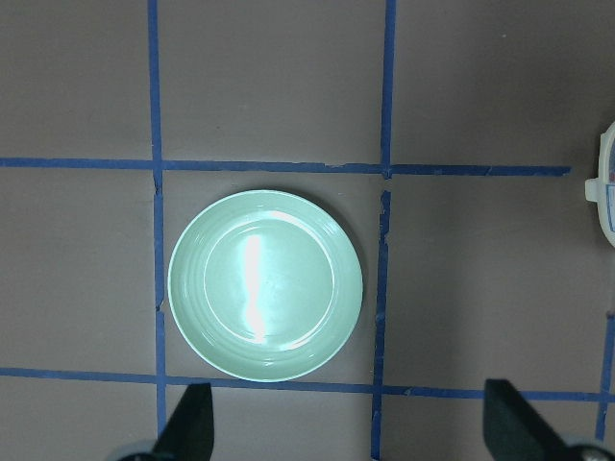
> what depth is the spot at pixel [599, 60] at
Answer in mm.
roughly 439 millimetres
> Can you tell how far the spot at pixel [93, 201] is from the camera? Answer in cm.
roughly 48.3 centimetres
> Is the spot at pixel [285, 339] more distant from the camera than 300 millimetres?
yes
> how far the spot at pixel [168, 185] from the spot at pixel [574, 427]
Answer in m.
roughly 0.516 metres
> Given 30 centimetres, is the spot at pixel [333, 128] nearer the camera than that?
no
